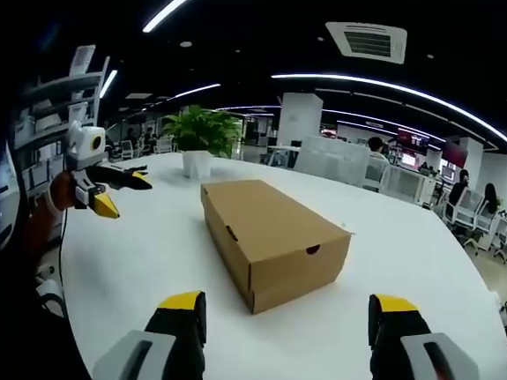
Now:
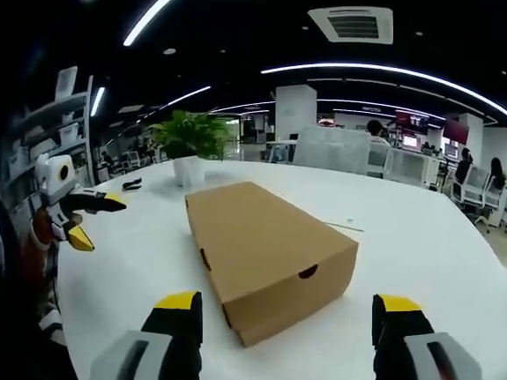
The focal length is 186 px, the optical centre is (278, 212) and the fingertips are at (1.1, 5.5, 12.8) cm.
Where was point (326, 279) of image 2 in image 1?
[324, 262]
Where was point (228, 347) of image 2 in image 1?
[238, 313]
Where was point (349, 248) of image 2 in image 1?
[344, 237]
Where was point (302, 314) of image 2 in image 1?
[303, 290]
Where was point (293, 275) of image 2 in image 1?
[302, 249]
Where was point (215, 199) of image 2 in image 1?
[232, 190]
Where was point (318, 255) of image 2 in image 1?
[319, 239]
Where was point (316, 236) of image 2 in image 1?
[317, 226]
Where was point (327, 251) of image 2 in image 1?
[326, 237]
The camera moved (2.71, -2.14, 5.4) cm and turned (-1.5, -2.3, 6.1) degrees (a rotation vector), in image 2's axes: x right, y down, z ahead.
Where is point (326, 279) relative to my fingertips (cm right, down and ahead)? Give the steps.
Match in image 1: (324, 262)
Lens distortion: too large to triangulate
Depth ≈ 18.3 cm
Right of the camera ≈ 5.1 cm
Down from the camera ≈ 7.1 cm
From the fingertips = (right, down, depth) - fingertips = (5.1, 7.1, 18.3) - (1.1, 5.5, 12.8) = (4.0, 1.6, 5.5) cm
Would the fingertips close on that exact spot? no
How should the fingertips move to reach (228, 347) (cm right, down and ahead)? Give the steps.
Match in image 1: (238, 313)
Lens distortion: too large to triangulate
Depth ≈ 16.5 cm
Right of the camera ≈ -5.7 cm
Down from the camera ≈ 15.5 cm
From the fingertips = (right, down, depth) - fingertips = (-5.7, 15.5, 16.5) - (1.1, 5.5, 12.8) = (-6.8, 10.0, 3.7) cm
Would the fingertips close on that exact spot? no
